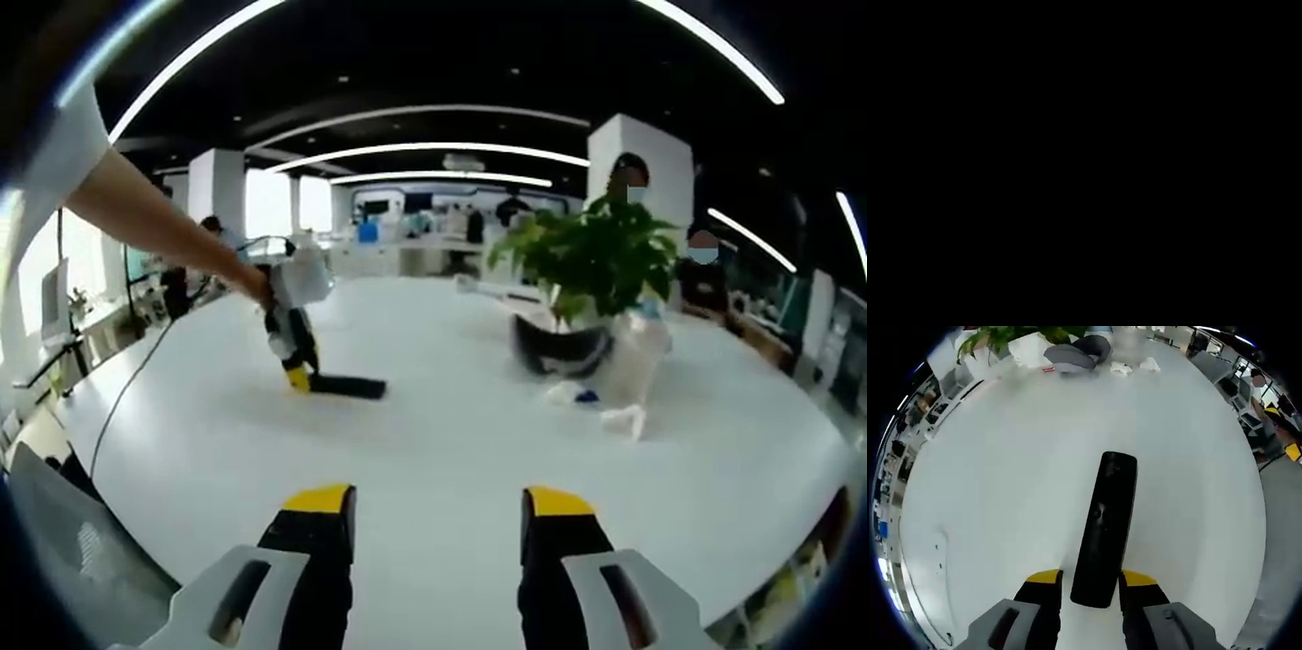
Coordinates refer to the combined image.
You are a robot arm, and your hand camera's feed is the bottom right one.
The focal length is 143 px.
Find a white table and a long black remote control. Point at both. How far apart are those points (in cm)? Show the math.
White table: pixel (1004, 481), depth ~ 15.1 cm
Long black remote control: pixel (1106, 525), depth ~ 12.4 cm
Gap in the image plane ~ 12.7 cm
Depth gap = 15.1 - 12.4 = 2.7 cm
Straight-line distance = sqrt(gap in the image plane**2 + depth gap**2) = sqrt(12.7**2 + 2.7**2) = 13.0 cm
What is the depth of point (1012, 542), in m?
0.132
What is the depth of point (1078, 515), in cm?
13.9
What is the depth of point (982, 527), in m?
0.136
